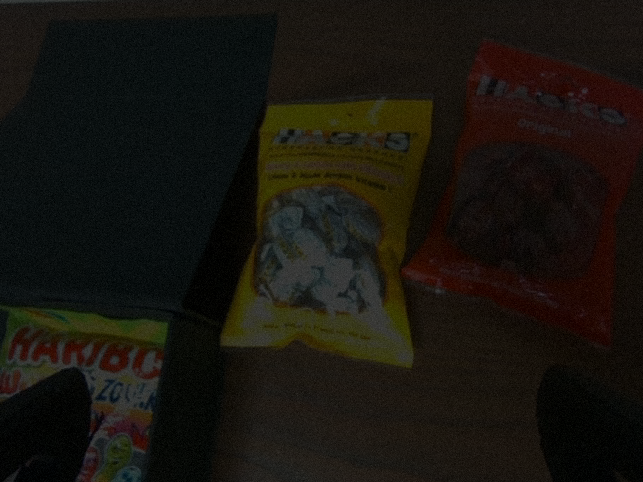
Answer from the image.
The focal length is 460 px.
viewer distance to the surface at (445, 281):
260 mm
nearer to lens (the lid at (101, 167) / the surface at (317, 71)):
the lid at (101, 167)
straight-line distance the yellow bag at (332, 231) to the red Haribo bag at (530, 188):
113 mm
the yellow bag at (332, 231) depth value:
263 mm
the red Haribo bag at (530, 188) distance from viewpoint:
260 mm
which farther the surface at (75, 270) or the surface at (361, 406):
the surface at (361, 406)
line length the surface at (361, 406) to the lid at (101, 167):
218 mm
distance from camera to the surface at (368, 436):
262 mm
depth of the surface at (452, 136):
308 mm
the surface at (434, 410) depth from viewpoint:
262 mm
